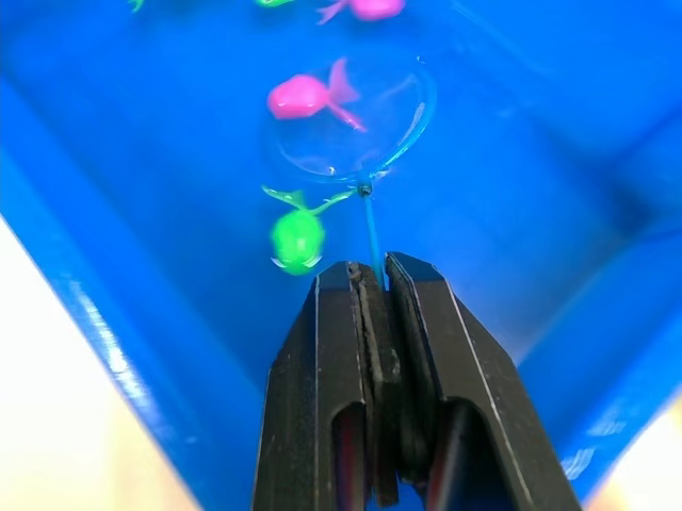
The spot at [633, 134] — depth? Roughly is fine. Write numbers in words.
Fifteen centimetres

Q: distance between the spot at [399, 292] and the spot at [289, 360]? Roughly is fine. Write numbers in words.
Two centimetres

What's the camera depth reading for the spot at [289, 360]? Roughly is fine. Write numbers in words.
Six centimetres

If I'm looking through this camera, how far away is the spot at [535, 417]? Roughly is fine. Write numbers in words.
Six centimetres

What is the distance between the camera and the spot at [158, 25]? Roughly is fine. Write numbers in words.
Nineteen centimetres

